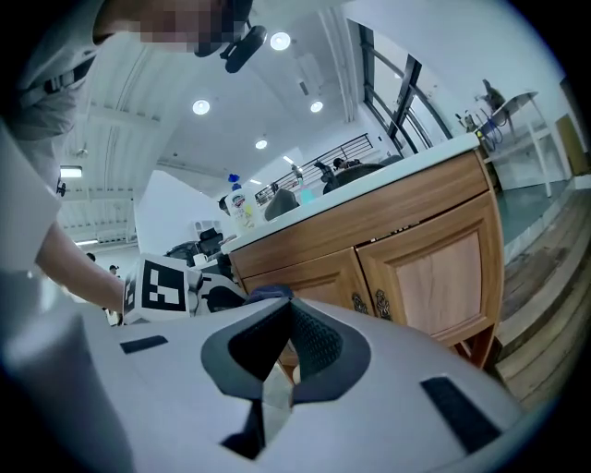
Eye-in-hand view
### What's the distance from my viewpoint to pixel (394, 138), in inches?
140.3

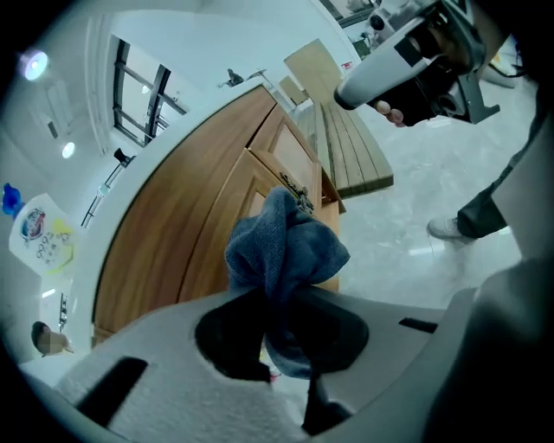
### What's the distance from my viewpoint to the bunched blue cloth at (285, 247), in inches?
3.6

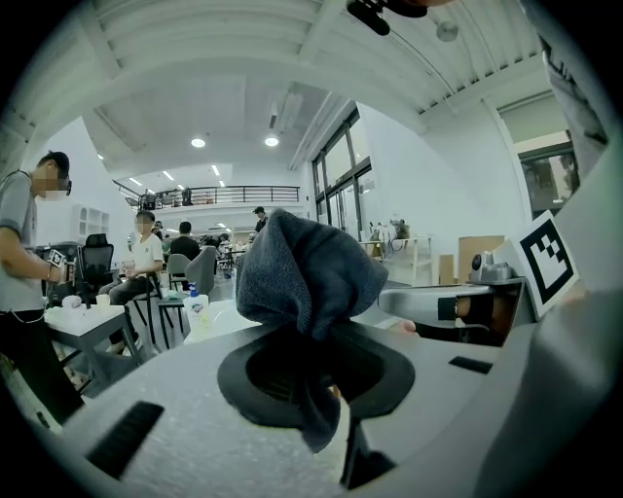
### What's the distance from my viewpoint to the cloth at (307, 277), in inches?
3.9

